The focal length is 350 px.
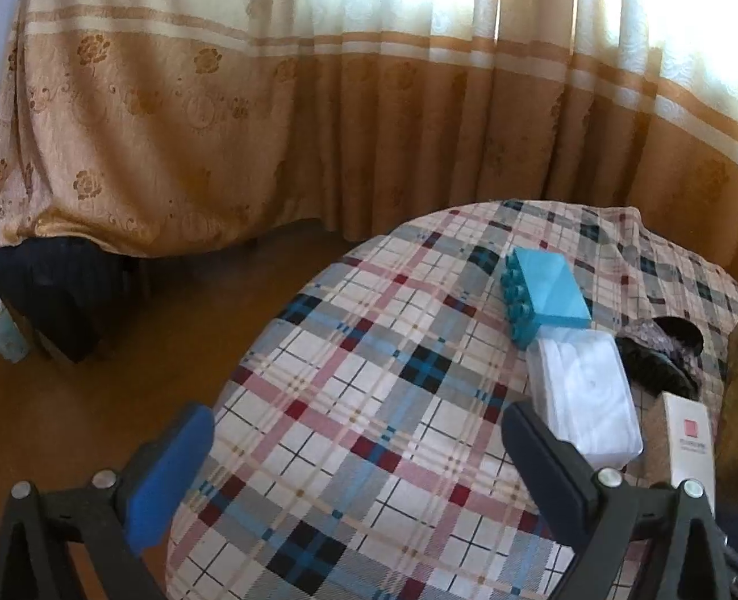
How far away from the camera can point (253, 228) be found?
109.1 centimetres

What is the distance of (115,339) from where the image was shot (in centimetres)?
90.5

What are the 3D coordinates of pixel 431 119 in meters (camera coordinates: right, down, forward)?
(0.143, -0.406, 0.698)

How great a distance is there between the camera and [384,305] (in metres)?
0.203

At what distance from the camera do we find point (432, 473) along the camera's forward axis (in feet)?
0.442

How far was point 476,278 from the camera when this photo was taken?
0.228 m

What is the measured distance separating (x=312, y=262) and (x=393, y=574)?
113.4 cm

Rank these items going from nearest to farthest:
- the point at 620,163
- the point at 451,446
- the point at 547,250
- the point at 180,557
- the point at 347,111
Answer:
the point at 180,557
the point at 451,446
the point at 547,250
the point at 620,163
the point at 347,111

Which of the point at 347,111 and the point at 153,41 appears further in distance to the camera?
the point at 347,111

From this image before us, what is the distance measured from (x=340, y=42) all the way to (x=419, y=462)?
1052 millimetres

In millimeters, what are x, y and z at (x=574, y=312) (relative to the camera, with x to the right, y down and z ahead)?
(116, 7, 171)

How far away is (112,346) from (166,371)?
0.253 metres

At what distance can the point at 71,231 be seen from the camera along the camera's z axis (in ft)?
1.929

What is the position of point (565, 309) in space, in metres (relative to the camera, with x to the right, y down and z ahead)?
(0.110, 0.005, 0.173)

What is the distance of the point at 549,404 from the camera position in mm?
139

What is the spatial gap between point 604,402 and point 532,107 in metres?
0.549

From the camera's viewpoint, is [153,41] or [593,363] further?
[153,41]

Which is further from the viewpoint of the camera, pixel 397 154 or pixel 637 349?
pixel 397 154

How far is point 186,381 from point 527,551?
93.4 cm

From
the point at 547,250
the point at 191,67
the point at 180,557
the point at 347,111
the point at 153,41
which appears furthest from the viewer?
the point at 347,111

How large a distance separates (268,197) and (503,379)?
3.474 ft

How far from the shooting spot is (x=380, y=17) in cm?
65.1

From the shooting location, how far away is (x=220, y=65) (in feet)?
2.359
